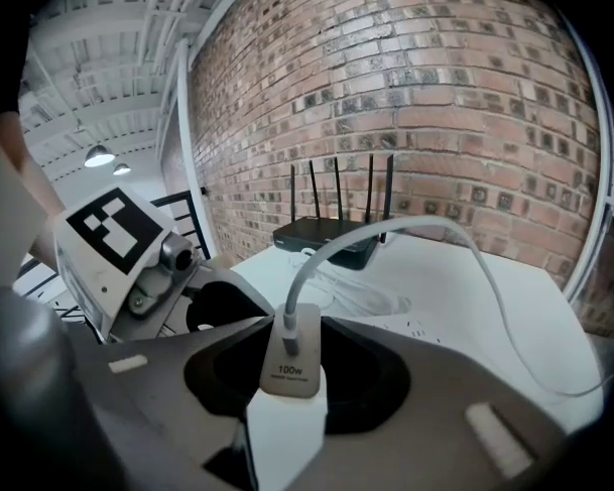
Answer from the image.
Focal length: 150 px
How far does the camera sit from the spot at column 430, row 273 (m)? 0.254m.
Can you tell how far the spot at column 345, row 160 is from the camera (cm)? 44.4cm.
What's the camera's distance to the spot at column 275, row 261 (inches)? 13.8in.
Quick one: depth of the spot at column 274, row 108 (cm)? 49.7cm.
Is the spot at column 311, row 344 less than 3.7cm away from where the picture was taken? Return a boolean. False
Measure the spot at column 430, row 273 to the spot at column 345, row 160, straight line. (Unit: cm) 39.8cm.
